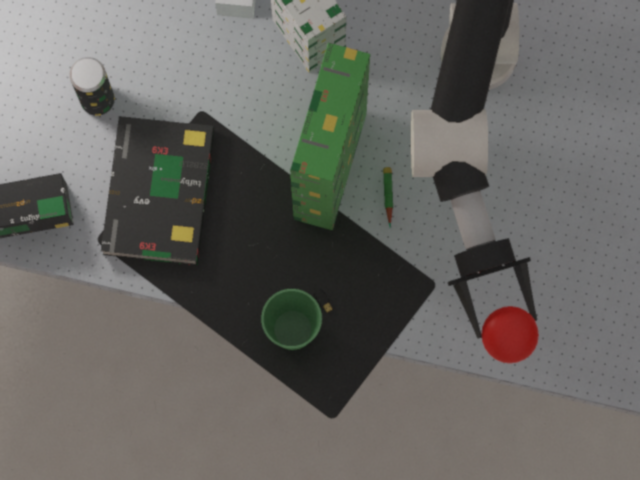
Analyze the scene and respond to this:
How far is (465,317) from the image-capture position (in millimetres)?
2987

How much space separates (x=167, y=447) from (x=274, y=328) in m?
0.717

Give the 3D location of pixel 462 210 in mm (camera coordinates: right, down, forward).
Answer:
(185, -38, 2631)

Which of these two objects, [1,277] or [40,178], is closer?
[40,178]

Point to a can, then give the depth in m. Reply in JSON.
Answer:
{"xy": [92, 86], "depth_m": 2.927}

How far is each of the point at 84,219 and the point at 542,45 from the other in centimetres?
74.1

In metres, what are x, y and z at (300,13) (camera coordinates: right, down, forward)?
(-0.028, -0.327, 2.923)

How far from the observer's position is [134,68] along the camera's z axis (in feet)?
10.079

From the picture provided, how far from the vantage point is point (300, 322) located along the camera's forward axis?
2.982 m

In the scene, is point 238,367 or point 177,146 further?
point 238,367

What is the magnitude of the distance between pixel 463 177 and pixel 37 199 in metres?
0.688

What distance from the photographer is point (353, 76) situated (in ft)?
9.039

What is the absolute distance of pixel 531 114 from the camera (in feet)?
10.018

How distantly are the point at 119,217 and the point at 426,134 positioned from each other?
586 millimetres

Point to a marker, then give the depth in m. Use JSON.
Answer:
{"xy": [388, 193], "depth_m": 3.015}

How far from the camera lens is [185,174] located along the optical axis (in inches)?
118.34

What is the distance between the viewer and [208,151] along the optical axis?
3.013 meters

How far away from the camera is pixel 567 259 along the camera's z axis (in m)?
3.005

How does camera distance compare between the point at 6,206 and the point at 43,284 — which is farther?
the point at 43,284
